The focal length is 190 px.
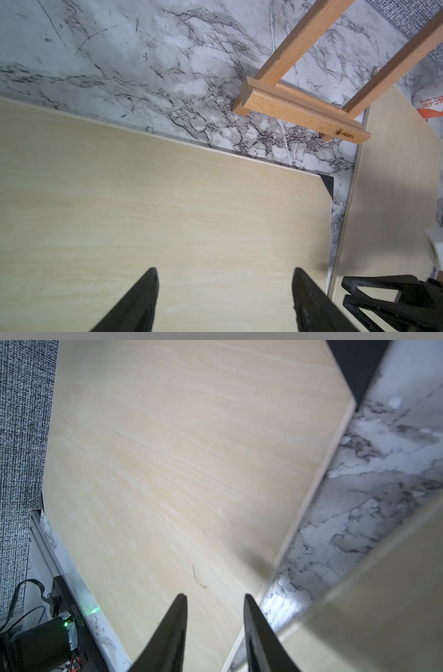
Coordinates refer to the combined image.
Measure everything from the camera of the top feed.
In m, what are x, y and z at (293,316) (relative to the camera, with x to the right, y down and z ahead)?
(0.097, 0.192, 0.253)

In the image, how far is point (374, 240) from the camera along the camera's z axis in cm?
33.4

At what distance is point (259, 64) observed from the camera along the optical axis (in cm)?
25.8

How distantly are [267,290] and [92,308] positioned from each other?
0.626 feet

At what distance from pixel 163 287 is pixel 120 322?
5.62 inches

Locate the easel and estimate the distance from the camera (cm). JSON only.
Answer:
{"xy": [296, 111], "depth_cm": 20.5}

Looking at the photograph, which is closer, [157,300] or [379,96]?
[157,300]

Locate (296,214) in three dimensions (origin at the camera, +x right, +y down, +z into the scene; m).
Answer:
(0.107, 0.065, 0.267)

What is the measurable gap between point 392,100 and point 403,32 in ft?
0.61

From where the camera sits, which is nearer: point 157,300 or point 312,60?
point 157,300

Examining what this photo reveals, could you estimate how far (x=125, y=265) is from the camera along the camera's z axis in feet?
0.58

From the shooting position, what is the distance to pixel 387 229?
35.2 cm

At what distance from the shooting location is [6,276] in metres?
0.14

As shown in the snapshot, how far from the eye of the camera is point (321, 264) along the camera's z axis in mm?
281

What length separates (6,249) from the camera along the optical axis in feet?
0.47

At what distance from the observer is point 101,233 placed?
0.17 metres

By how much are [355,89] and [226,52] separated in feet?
0.84

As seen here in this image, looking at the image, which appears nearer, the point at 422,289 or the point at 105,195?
the point at 105,195
